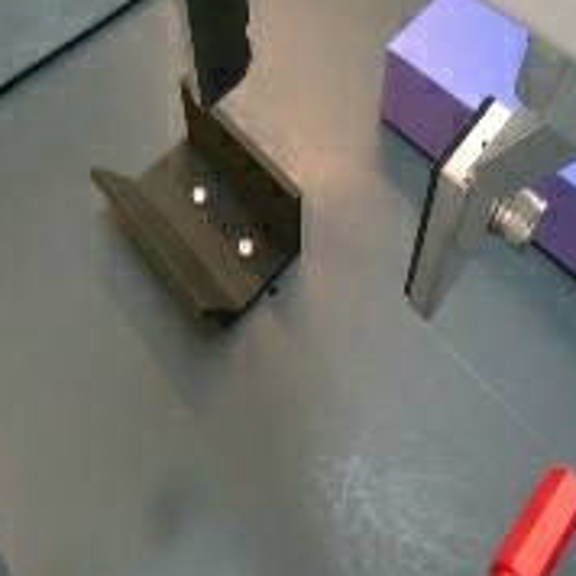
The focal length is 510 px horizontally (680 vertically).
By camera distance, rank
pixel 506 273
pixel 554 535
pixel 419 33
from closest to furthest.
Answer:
pixel 554 535, pixel 506 273, pixel 419 33

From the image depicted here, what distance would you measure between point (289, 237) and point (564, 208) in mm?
181

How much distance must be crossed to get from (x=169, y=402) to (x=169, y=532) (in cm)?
5.8

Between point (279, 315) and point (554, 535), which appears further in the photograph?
point (279, 315)

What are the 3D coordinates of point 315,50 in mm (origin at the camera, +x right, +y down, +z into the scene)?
(25, -160, 448)

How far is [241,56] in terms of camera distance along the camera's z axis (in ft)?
0.59

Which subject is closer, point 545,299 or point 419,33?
point 545,299

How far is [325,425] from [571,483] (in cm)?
13.6

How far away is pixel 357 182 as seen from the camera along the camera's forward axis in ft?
1.26

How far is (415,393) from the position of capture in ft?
1.03

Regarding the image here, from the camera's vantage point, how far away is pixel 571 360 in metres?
0.32

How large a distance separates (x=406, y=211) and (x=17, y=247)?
28.3 centimetres

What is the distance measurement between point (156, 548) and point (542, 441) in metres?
0.23

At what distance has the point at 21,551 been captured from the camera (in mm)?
277

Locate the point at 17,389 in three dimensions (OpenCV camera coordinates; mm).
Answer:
(-170, 48, 317)

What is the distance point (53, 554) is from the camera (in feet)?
0.91

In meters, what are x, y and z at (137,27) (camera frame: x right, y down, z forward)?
(-0.140, -0.182, 0.463)

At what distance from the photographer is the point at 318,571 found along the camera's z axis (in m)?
0.27

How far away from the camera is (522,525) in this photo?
267mm

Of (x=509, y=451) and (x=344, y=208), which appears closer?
(x=509, y=451)

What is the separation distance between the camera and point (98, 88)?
42.9 centimetres

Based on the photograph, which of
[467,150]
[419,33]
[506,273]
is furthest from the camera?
[419,33]

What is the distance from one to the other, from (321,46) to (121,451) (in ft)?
1.01
